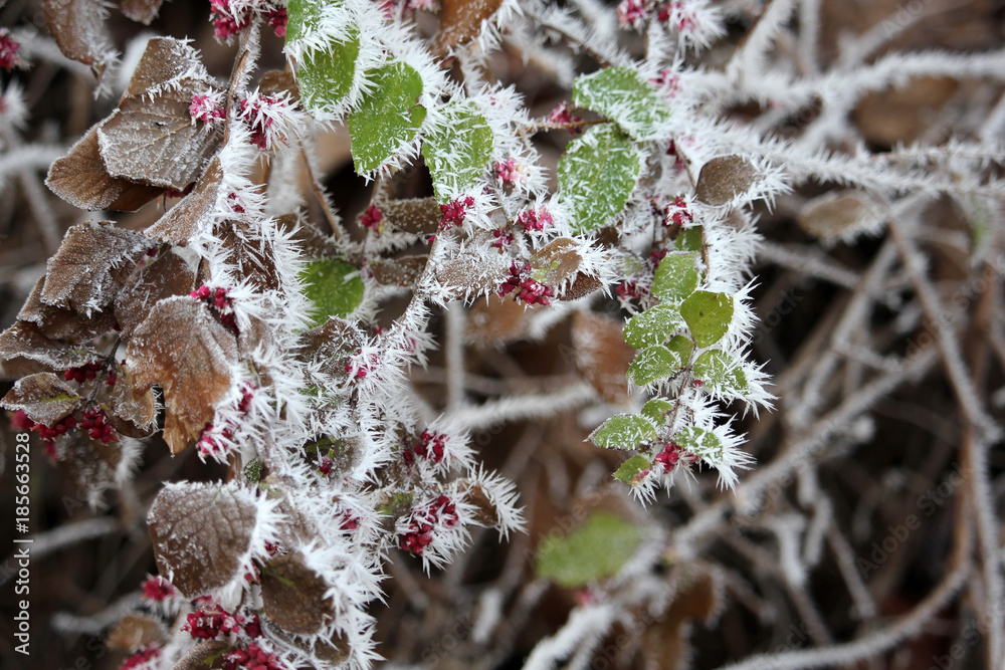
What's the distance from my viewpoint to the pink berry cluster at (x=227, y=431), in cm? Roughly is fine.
I'd estimate 15 cm.

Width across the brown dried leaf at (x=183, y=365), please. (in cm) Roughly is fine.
Looks like 3 cm.

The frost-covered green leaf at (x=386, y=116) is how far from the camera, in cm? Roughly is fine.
That's 17 cm.

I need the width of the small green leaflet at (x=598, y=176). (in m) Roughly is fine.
It measures about 0.02 m.

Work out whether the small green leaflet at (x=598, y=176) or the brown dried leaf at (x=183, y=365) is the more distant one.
The farther one is the small green leaflet.

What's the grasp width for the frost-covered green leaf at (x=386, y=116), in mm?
About 14 mm across.

